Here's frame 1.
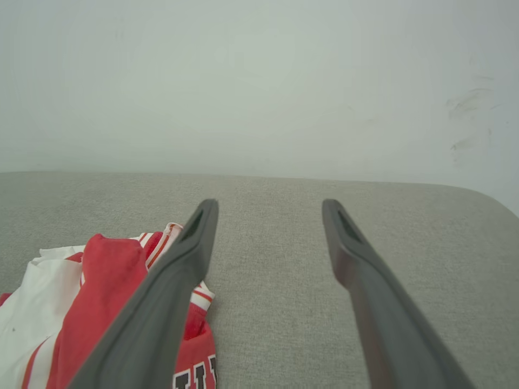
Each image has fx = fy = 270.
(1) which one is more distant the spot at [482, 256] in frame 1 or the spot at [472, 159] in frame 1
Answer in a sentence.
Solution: Between the spot at [482, 256] in frame 1 and the spot at [472, 159] in frame 1, the greater distance from the camera belongs to the spot at [472, 159] in frame 1.
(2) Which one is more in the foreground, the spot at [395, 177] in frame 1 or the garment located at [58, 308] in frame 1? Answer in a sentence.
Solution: From the camera's viewpoint, the closer of the spot at [395, 177] in frame 1 and the garment located at [58, 308] in frame 1 is the garment located at [58, 308] in frame 1.
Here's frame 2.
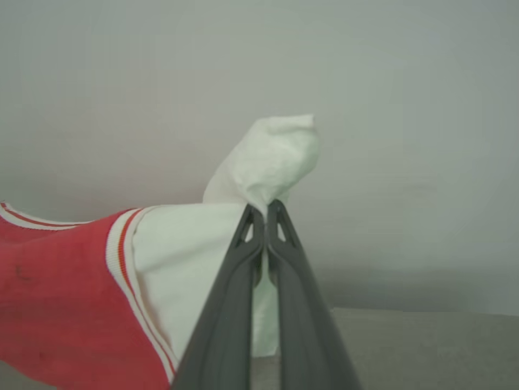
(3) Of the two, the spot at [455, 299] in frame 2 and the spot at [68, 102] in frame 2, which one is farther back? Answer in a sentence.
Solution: Looking at the spot at [455, 299] in frame 2 and the spot at [68, 102] in frame 2, the one further back is the spot at [455, 299] in frame 2.
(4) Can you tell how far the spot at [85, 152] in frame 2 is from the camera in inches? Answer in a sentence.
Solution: Measured from the camera, the spot at [85, 152] in frame 2 is 12.5 inches away.
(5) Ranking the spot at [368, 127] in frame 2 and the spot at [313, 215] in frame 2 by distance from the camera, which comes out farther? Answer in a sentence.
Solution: Of the spot at [368, 127] in frame 2 and the spot at [313, 215] in frame 2, the more distant from the viewpoint is the spot at [313, 215] in frame 2.
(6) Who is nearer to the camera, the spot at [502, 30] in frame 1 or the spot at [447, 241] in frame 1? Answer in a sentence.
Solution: Comparing how far the spot at [502, 30] in frame 1 and the spot at [447, 241] in frame 1 are from the camera, the nearer is the spot at [447, 241] in frame 1.
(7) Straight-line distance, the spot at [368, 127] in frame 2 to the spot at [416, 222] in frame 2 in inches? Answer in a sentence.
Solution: The actual distance between the spot at [368, 127] in frame 2 and the spot at [416, 222] in frame 2 is close to 6.5 inches.
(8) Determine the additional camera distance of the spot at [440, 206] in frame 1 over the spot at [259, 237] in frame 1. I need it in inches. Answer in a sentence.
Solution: The range offset of the spot at [440, 206] in frame 1 beyond the spot at [259, 237] in frame 1 is 2.3 inches.
